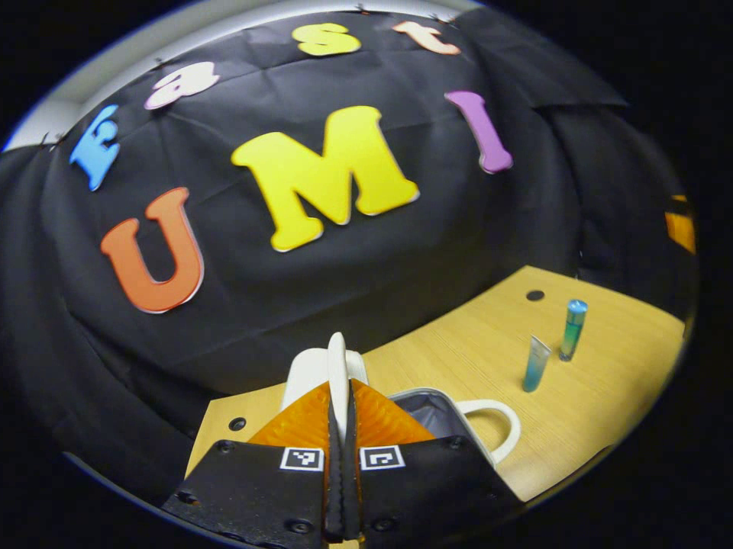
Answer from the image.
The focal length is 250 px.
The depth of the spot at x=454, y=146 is 53.6 cm.
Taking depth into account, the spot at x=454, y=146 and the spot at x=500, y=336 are 54.3 cm apart.
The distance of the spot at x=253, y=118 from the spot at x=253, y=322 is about 54.3 cm.
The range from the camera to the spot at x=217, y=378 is 50.6 cm.
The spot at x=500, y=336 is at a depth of 42.1 cm.
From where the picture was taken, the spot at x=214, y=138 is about 37.4 cm away.
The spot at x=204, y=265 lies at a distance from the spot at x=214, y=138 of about 33.3 cm.
